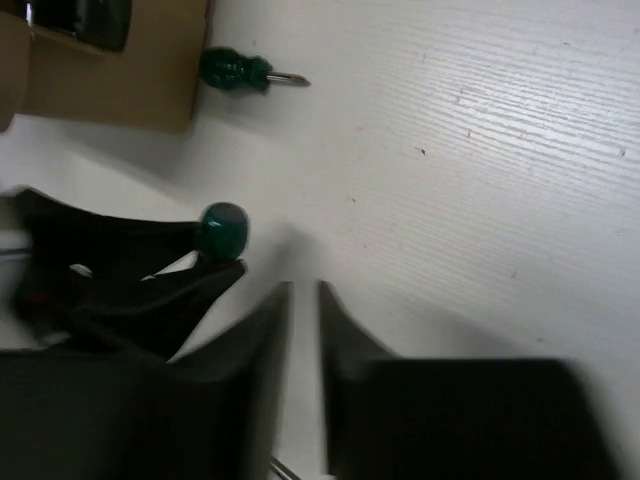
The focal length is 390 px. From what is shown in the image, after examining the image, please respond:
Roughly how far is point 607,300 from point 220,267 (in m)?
0.225

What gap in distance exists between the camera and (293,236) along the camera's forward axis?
1.071 ft

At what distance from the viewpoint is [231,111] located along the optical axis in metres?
0.351

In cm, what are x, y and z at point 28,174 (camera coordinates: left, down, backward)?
(42.5, -10.4, -56.4)

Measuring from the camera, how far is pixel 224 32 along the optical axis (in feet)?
1.137

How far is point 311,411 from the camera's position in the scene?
33.1 centimetres

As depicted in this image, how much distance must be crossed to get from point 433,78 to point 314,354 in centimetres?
22.6

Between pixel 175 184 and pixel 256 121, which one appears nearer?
pixel 256 121

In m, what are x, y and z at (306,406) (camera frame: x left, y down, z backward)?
(0.012, 0.137, -0.333)

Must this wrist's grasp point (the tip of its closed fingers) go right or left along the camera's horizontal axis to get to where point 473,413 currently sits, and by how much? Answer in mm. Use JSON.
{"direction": "right", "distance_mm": 18}

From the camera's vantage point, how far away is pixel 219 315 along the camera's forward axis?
38.0 cm

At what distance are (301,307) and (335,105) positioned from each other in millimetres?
163

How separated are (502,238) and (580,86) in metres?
0.094

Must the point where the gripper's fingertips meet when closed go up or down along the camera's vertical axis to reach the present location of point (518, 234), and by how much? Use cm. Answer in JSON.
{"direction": "up", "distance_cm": 2.4}

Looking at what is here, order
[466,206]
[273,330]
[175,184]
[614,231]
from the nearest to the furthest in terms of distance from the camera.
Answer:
[273,330] < [614,231] < [466,206] < [175,184]

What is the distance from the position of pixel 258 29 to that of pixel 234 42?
1.09 inches

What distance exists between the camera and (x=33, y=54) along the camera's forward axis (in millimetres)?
237

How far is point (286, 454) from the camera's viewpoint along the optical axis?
0.350 metres

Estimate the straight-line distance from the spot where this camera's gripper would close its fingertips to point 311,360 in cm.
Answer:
19.5

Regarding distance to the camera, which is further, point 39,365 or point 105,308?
point 105,308

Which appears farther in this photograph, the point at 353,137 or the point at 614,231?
the point at 353,137

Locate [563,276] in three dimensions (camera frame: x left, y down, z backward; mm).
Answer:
(-143, 18, -227)

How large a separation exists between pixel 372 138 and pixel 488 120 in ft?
0.257

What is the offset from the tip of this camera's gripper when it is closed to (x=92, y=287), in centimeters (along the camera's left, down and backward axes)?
(9.7, 0.2, -2.7)

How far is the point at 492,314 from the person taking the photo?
25.0 centimetres

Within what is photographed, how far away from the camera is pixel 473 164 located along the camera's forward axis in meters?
0.248

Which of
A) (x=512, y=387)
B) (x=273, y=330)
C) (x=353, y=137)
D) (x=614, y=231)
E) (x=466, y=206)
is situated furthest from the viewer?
(x=353, y=137)
